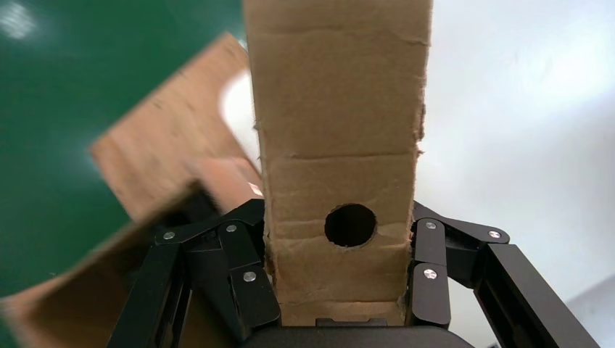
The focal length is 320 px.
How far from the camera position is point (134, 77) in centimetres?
49.4

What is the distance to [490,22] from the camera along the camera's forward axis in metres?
0.454

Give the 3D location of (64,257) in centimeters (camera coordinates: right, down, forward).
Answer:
(-42.5, 13.8, 54.4)

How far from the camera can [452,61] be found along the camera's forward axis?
0.464 m

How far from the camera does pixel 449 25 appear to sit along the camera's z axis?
1.501 ft

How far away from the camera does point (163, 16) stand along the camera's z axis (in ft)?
1.564

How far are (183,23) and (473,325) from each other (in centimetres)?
65.4

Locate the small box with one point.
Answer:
(341,145)

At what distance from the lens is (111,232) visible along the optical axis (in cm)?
53.4

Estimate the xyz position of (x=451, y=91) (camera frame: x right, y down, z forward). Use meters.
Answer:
(0.214, -0.129, 0.471)

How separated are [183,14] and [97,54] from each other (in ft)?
0.501

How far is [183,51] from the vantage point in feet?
1.587

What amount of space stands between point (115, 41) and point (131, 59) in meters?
0.036

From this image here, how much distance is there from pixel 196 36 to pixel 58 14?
21.9 centimetres

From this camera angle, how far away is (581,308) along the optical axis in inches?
20.15
